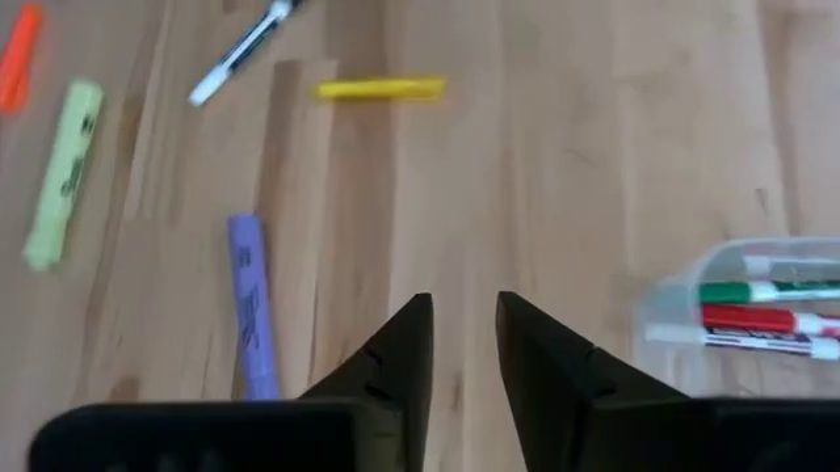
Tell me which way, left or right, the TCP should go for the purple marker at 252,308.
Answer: Left.
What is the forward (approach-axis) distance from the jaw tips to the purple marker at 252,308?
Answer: 109 millimetres.
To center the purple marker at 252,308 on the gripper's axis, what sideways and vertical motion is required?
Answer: 108 millimetres to the left, 64 millimetres down.
